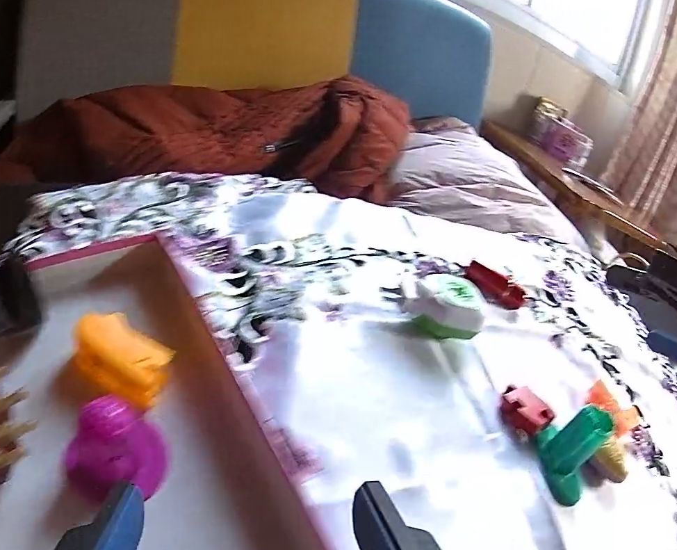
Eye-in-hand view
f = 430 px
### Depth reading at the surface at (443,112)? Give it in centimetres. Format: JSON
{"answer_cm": 101.7}

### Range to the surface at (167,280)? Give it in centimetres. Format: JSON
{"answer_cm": 29.2}

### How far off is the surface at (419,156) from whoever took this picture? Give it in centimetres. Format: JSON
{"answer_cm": 78.3}

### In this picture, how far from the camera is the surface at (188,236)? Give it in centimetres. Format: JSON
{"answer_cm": 36.3}

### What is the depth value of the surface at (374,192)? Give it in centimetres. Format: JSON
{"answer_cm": 70.7}

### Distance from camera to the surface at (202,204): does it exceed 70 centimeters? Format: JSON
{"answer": false}

